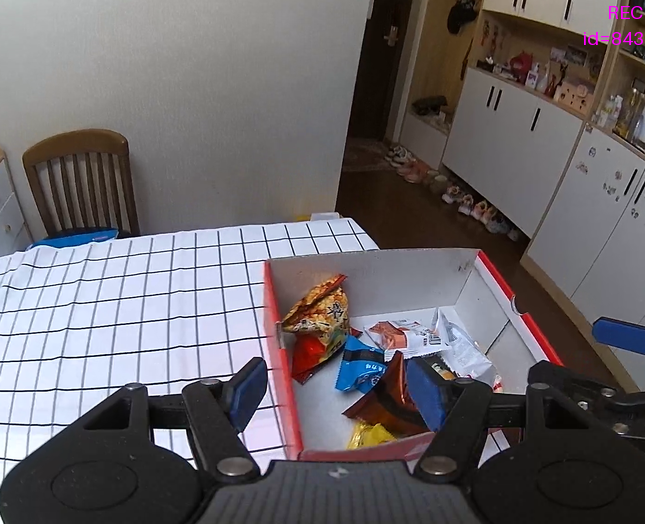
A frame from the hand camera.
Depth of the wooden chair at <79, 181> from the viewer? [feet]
The wooden chair at <79, 181> is at a depth of 2.9 feet.
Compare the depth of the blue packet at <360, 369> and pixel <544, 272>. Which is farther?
Of the blue packet at <360, 369> and pixel <544, 272>, the one sitting further away is pixel <544, 272>.
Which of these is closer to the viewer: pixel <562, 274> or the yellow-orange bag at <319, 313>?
Of pixel <562, 274> and the yellow-orange bag at <319, 313>, the shallower in depth is the yellow-orange bag at <319, 313>.
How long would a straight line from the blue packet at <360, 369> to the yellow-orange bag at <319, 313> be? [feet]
In the real scene, the blue packet at <360, 369> and the yellow-orange bag at <319, 313> are separated by 0.2 feet, point to point.
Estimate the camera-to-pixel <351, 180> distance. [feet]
Pixel <351, 180> is at a depth of 7.3 feet.
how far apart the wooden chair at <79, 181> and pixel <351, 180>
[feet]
The distance from the wooden chair at <79, 181> to pixel <351, 180> is 5.5 feet.
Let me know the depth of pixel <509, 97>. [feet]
The estimated depth of pixel <509, 97> from the camera is 5.2 feet.
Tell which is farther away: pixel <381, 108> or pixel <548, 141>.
Checking pixel <381, 108> against pixel <548, 141>, the farther from the camera turns out to be pixel <381, 108>.
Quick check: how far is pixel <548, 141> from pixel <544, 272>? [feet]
The distance of pixel <548, 141> from pixel <544, 272> is about 2.2 feet.
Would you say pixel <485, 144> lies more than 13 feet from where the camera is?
No
